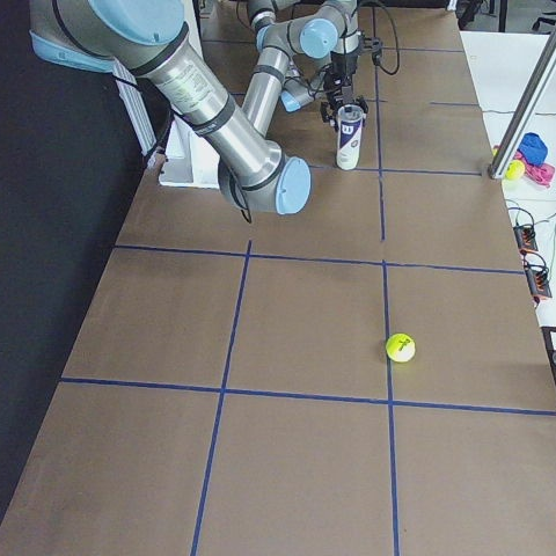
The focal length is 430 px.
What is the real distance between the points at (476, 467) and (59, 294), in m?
1.13
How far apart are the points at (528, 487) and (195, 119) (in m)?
0.98
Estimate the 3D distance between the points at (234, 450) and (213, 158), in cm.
88.8
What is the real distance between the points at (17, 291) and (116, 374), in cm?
29.4
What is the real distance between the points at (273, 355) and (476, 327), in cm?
53.2
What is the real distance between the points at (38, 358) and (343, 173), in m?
1.05
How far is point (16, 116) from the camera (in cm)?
91.4
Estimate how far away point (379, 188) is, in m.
1.41
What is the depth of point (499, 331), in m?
1.11
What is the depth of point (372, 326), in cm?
112.1
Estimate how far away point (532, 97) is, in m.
1.19
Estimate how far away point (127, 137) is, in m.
1.45
